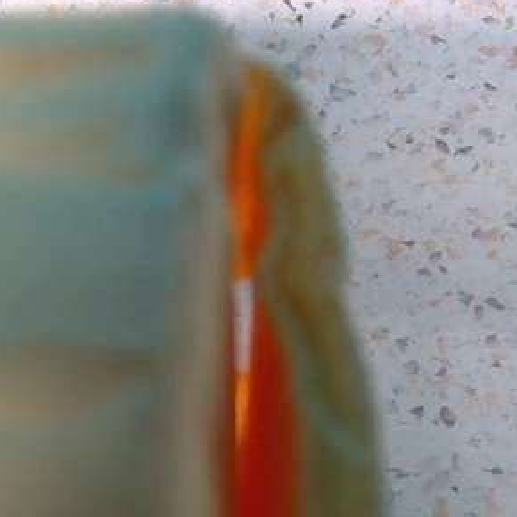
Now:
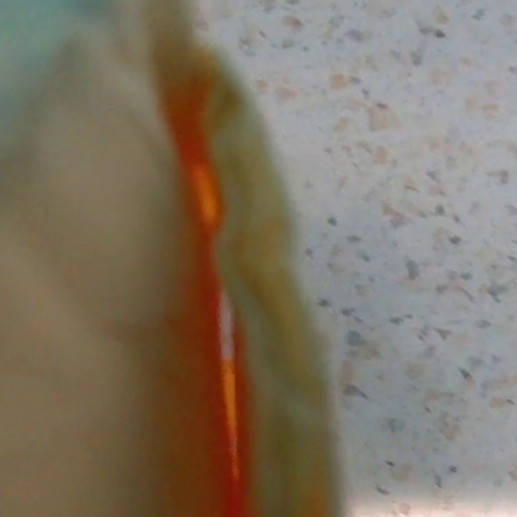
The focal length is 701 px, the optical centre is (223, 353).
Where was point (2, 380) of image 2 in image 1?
out of view
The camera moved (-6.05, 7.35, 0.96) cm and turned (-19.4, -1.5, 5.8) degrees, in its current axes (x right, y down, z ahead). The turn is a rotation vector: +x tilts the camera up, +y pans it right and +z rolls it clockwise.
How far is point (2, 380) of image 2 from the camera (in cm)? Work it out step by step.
Match in image 1: out of view, so can't triangulate
Depth by eye ≈ 12.4 cm
